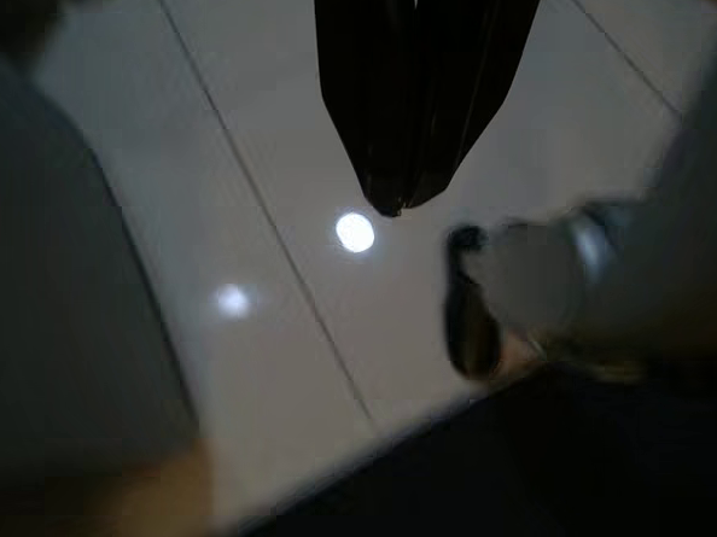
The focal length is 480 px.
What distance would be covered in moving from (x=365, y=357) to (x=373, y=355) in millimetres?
11

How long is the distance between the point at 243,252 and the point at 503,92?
581mm

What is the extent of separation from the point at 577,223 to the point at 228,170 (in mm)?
506

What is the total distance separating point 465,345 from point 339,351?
155 mm

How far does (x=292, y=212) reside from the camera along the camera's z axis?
63.4 cm

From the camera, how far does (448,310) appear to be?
23.61 inches

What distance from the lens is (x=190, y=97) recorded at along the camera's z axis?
2.281 feet

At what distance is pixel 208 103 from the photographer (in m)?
0.687

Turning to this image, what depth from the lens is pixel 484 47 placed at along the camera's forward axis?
68mm

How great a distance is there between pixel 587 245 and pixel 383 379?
1.229 feet

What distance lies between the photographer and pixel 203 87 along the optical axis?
69.7 cm

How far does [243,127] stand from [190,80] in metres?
0.124

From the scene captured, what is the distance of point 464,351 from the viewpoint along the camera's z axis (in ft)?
1.921

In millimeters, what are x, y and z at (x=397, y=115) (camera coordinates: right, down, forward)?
(6, -24, 76)

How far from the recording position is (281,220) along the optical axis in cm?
63.4

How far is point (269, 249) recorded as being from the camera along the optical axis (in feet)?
2.058

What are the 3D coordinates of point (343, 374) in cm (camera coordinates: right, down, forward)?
(-1.9, 13.1, 59.0)

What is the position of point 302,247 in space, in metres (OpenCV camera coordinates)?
(-0.073, -0.027, 0.624)
